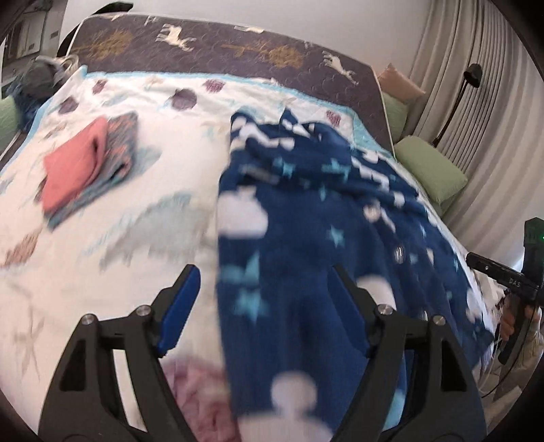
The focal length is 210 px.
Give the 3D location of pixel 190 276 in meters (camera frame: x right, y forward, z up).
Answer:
(-0.037, 0.096, -0.030)

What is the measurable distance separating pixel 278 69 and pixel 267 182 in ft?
2.905

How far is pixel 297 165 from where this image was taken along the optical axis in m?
0.274

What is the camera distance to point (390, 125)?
1105 millimetres

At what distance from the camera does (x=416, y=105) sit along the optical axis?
110.7 centimetres

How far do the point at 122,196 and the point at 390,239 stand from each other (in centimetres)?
37.7

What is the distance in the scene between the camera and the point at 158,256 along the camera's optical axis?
193mm

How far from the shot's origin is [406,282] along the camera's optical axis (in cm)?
19.9

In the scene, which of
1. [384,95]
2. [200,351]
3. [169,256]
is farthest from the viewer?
[384,95]

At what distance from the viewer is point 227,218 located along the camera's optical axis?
0.222 m

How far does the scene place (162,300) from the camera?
0.076 metres

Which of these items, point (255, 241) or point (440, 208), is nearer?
point (255, 241)

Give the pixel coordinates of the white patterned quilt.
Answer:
(112, 218)

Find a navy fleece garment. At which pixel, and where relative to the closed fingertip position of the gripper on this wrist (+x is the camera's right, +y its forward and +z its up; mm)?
(306,218), offset (51, 119, 33)

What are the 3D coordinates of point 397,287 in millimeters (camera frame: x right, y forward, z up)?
(153, 195, -82)

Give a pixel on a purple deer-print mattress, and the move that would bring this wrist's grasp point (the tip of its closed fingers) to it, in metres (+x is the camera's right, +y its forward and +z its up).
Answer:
[218, 51], offset (-0.226, 0.628, 0.836)

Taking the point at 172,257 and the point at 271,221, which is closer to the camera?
the point at 172,257

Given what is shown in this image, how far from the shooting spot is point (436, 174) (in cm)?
85.2

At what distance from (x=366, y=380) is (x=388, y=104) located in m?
1.500

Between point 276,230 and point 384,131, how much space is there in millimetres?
1166
